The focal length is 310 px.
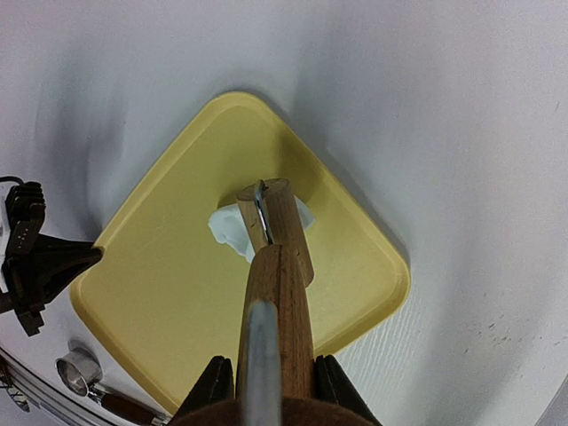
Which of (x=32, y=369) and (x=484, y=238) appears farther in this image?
(x=32, y=369)

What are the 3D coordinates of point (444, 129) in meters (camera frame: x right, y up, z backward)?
(0.128, 0.065, -0.206)

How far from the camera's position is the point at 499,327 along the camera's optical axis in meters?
0.219

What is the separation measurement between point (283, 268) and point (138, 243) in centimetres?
20.1

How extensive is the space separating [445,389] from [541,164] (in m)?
0.229

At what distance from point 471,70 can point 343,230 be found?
0.169 m

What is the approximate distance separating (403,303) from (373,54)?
19.9 cm

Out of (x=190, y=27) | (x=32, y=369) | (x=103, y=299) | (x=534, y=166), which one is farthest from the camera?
(x=32, y=369)

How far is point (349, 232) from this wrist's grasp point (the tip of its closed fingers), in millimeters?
153

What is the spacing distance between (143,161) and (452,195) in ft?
0.867

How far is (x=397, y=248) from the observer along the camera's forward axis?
0.748 feet

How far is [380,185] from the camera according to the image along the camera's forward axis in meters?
0.223

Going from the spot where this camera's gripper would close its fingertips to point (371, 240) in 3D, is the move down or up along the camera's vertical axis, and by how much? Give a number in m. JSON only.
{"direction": "up", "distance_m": 0.030}

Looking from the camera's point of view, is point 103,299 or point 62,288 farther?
point 103,299

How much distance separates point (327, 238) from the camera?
236mm

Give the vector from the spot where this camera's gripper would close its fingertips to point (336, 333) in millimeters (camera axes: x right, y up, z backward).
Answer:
(49, -52, -153)

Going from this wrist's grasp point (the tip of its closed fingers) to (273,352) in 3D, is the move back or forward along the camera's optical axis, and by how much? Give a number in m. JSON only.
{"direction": "back", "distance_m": 0.018}

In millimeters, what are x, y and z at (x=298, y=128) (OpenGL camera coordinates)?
(16, 65, -228)

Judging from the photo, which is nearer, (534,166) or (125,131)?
(534,166)

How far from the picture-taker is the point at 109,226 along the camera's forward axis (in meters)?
0.269

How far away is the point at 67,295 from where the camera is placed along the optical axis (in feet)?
1.014

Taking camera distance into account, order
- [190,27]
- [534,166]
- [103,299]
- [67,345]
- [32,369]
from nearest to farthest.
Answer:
[534,166] → [190,27] → [103,299] → [67,345] → [32,369]

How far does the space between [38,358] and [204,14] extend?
0.544 metres

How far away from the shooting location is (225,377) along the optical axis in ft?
0.255

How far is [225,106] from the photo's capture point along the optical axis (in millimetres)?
235

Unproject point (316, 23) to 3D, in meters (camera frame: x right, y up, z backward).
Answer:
(0.031, 0.151, -0.211)

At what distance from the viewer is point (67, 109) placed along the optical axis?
26.8 cm
